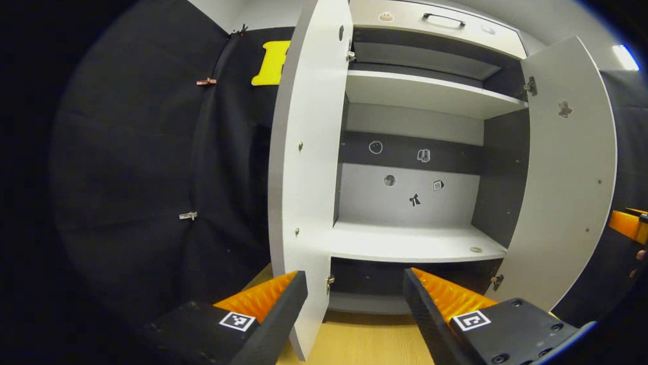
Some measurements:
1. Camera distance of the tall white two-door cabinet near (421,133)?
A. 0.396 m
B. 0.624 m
B
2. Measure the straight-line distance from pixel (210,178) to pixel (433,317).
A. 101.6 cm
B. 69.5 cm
A
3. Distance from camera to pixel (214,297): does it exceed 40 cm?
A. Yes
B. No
A
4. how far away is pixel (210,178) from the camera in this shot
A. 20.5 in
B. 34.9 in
B
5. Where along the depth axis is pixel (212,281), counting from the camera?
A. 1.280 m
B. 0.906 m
B
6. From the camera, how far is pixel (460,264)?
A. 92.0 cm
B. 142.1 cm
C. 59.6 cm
C
